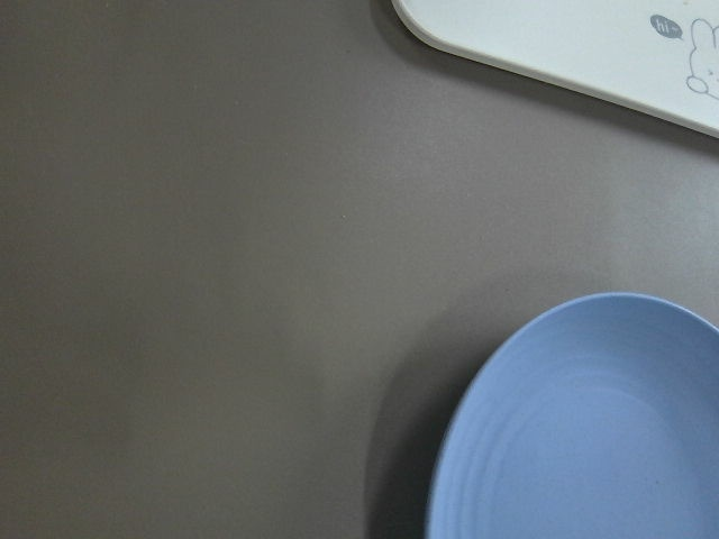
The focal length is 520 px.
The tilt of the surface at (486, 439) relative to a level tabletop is 22°.
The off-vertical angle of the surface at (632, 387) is 80°.
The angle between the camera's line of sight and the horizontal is 68°.
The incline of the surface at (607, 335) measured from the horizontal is 32°.
